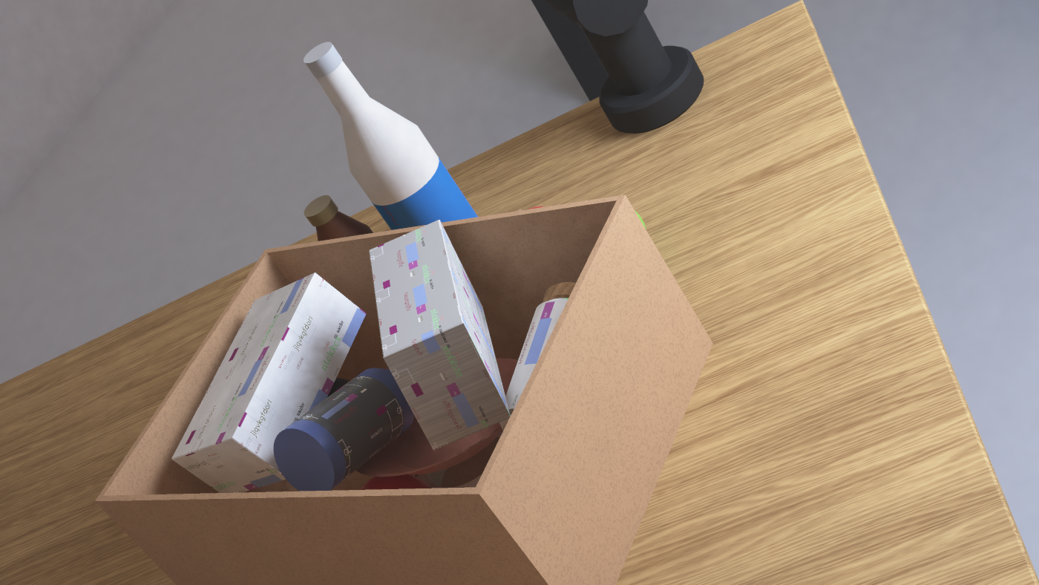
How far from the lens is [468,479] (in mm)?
1342

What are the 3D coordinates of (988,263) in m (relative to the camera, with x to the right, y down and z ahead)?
(0.717, -0.044, 2.393)

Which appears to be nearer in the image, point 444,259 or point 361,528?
point 361,528

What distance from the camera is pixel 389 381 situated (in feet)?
4.26

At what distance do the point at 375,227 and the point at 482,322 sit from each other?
50.6 cm

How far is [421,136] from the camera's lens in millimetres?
1451

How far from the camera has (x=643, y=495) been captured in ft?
3.97

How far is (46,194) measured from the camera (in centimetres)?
457.2

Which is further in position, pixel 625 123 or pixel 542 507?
pixel 625 123

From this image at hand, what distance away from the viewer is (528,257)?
4.332 feet

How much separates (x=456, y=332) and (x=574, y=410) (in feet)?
0.34

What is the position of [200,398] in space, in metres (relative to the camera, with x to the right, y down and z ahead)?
(-0.281, 0.093, 1.376)

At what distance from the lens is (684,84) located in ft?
5.25

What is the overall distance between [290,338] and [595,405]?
0.29 meters

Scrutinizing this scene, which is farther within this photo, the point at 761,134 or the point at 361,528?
the point at 761,134

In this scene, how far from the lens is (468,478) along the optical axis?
134.2 cm

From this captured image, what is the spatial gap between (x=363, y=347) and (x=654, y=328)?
0.37 meters

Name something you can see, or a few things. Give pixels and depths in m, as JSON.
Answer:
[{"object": "box", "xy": [436, 336], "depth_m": 1.148}]
